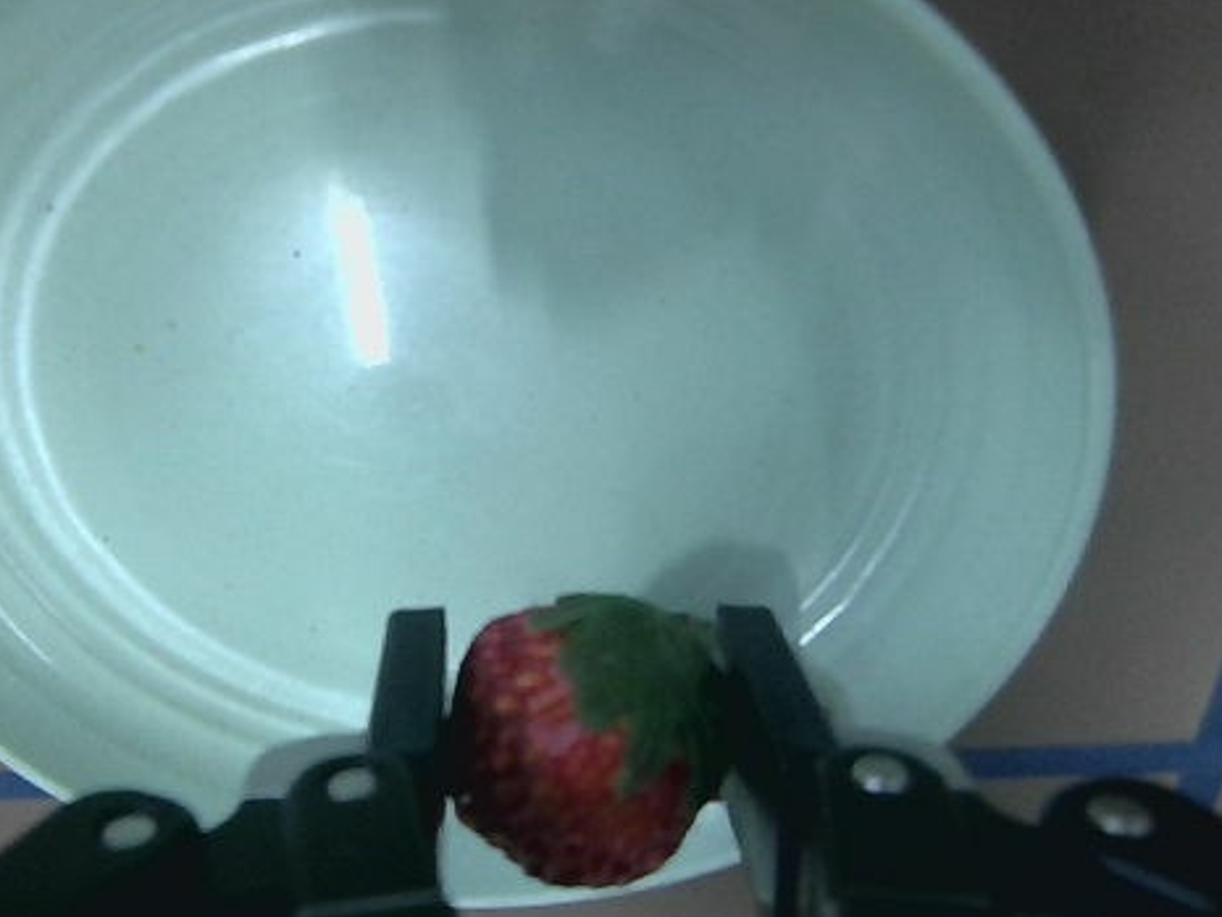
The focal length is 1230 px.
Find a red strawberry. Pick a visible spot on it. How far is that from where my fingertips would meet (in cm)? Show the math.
Where the fingertips would meet: pixel (585, 680), depth: about 15.9 cm
Red strawberry: pixel (584, 734), depth: about 13.7 cm
Forward = object depth - fingertip depth = 13.7 - 15.9 = -2.2 cm
Right of the fingertips: about -0.2 cm
Down from the fingertips: about 0.1 cm
Total distance = sqrt(forward^2 + right^2 + down^2) = sqrt((-2.2)^2 + (-0.2)^2 + 0.1^2) = 2.2 cm
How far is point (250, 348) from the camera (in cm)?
19.3
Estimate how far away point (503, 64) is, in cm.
16.6
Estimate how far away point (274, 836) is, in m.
0.103
